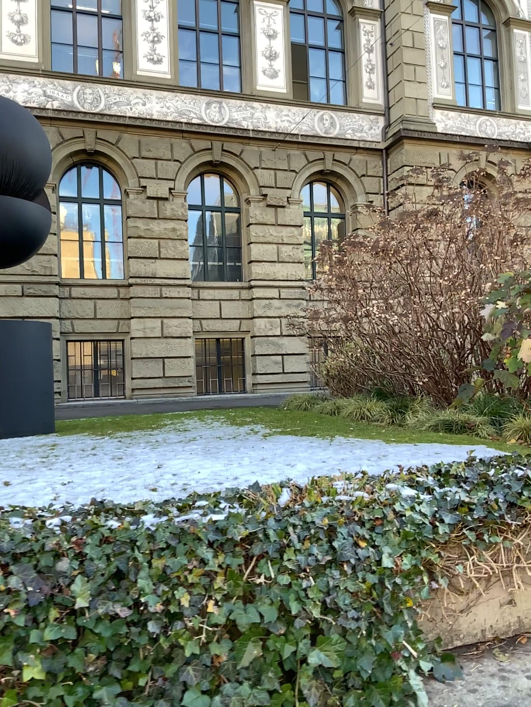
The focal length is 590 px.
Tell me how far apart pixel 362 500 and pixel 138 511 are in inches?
32.2

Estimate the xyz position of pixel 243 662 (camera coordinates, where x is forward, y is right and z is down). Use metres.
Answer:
(1.72, -0.06, 0.93)

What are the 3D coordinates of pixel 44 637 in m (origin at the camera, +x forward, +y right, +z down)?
(1.57, -0.59, 0.78)

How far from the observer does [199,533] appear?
1.91 m

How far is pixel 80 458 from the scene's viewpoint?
14.0 ft

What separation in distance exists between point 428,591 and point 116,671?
3.62ft

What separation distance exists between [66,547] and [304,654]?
0.77 metres

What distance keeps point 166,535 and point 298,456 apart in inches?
92.0

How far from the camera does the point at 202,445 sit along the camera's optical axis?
191 inches

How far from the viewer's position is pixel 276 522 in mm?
2002

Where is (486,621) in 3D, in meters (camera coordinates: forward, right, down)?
(2.25, 0.85, 1.06)

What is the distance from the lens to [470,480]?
7.98ft

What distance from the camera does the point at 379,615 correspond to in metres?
1.84

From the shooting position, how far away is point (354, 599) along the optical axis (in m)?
1.83

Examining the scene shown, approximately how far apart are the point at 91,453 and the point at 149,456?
60 cm

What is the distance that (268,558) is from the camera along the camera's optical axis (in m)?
1.85

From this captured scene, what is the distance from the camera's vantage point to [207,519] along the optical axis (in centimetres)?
200
